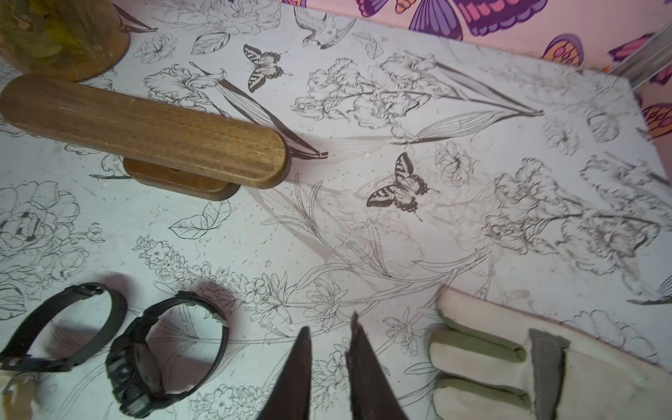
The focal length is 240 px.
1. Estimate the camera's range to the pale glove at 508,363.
approximately 21.1 centimetres
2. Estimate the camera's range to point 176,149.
approximately 19.5 centimetres
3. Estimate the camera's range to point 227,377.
approximately 20.7 centimetres
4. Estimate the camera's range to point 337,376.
approximately 21.2 centimetres
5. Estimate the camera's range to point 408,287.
approximately 24.5 centimetres
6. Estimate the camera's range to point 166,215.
approximately 25.8 centimetres
